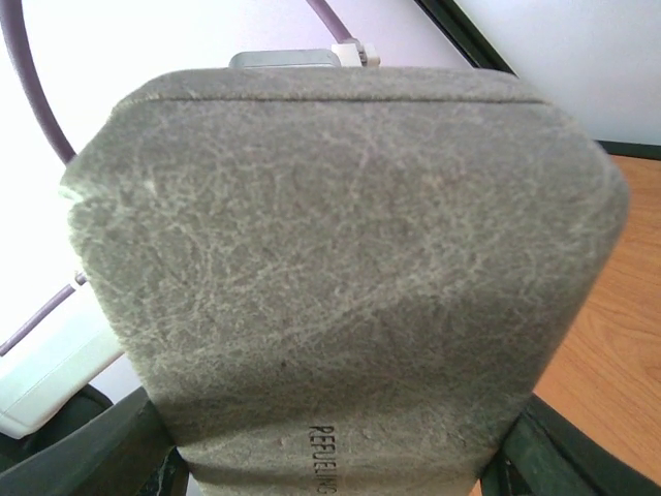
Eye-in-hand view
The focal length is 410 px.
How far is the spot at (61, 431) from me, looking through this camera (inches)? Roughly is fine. It's 13 in away.
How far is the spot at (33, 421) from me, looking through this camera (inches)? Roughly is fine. It's 12 in away.
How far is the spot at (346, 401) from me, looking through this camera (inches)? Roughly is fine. It's 3 in away.
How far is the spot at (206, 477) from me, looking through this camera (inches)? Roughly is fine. It's 3 in away.
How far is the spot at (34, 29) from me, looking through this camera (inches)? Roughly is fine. It's 20 in away.
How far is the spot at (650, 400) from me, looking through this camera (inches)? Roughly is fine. It's 13 in away.
